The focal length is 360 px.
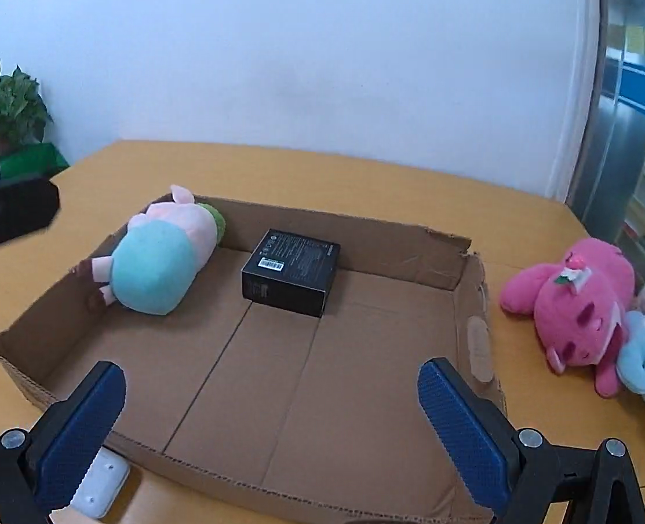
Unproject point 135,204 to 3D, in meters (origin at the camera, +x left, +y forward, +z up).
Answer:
(0.349, 0.600, 0.110)

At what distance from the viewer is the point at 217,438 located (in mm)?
274

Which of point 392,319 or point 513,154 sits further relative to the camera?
point 513,154

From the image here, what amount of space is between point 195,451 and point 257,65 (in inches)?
32.78

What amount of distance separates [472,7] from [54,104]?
1311mm

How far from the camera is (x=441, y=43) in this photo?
674 mm

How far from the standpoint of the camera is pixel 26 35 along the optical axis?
28.72 inches

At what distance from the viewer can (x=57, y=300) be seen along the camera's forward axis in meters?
0.290

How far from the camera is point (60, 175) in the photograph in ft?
2.340

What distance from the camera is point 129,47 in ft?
2.513

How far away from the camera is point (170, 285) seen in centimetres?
34.7

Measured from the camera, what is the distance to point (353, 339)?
1.263 feet

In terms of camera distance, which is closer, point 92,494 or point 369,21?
point 92,494

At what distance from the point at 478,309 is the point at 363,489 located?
0.695 feet

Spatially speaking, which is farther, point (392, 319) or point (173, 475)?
point (392, 319)

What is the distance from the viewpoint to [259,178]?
2.392 feet

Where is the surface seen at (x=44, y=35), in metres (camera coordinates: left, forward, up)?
(0.896, 0.735, 0.779)

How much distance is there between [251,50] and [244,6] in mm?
118

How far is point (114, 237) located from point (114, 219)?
225mm

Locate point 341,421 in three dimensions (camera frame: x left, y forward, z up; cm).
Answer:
(-2.0, 30.3, -14.5)

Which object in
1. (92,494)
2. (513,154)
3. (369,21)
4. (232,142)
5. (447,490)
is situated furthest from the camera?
(232,142)

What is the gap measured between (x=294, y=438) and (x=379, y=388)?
0.099 metres

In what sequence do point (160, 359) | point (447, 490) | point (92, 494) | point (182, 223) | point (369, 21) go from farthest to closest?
1. point (369, 21)
2. point (182, 223)
3. point (160, 359)
4. point (447, 490)
5. point (92, 494)
